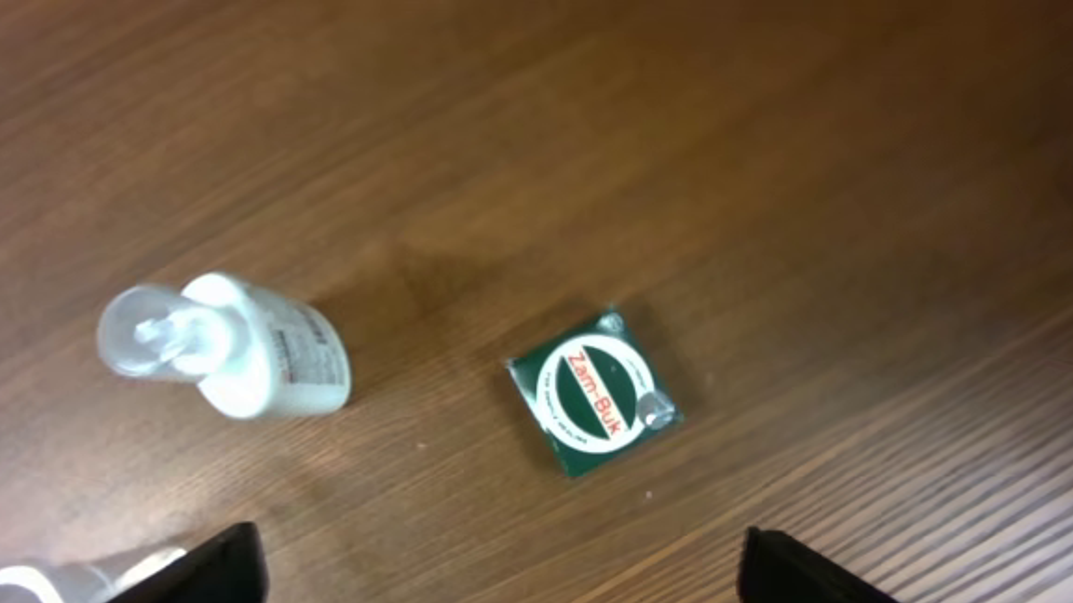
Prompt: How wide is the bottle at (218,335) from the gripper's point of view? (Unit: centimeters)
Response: ~4.9 cm

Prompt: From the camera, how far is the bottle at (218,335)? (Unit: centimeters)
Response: ~21.7 cm

